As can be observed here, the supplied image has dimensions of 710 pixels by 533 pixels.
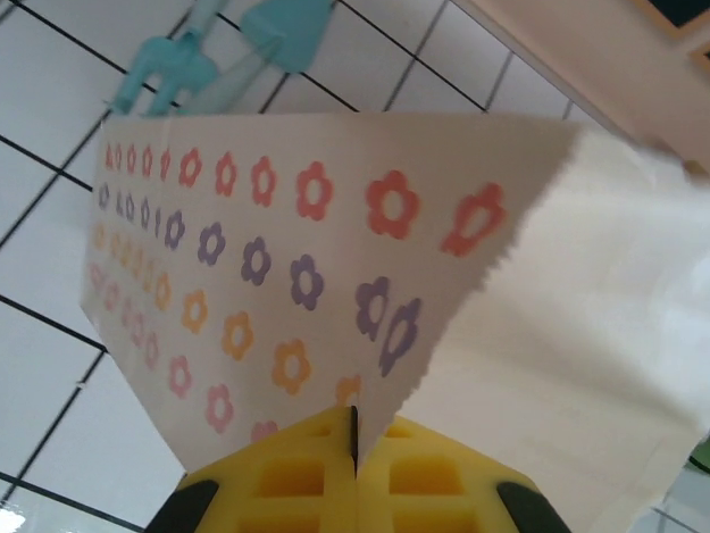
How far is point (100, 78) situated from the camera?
1.194ft

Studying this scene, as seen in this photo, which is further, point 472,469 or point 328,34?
point 328,34

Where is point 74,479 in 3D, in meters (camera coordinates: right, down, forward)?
(-0.200, 0.151, 0.314)

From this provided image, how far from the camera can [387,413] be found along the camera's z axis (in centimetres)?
8.1

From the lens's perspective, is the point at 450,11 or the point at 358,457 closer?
the point at 358,457

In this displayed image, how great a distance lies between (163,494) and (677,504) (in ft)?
1.837

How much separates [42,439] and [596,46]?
2.198 ft

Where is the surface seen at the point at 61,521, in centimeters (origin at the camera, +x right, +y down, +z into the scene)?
(-20.4, 17.7, 30.8)

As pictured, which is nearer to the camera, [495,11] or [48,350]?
[48,350]

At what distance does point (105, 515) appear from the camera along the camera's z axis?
1.042 ft

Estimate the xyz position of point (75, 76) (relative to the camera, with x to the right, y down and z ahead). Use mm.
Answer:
(-226, -153, 357)

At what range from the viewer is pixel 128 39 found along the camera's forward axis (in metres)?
0.377

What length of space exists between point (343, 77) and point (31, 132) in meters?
0.275

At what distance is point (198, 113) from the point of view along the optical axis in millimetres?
363

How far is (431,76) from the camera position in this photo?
1.604ft

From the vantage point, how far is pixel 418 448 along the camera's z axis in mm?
74

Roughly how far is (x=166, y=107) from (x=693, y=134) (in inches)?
24.59

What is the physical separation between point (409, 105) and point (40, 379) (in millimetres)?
409

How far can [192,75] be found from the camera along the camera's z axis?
38.0 centimetres

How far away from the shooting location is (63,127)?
34.8 centimetres

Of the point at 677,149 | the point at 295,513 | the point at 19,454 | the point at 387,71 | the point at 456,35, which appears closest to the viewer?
the point at 295,513

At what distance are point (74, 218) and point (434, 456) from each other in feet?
1.181

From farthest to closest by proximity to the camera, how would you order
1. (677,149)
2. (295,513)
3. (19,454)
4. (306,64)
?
(677,149) → (306,64) → (19,454) → (295,513)
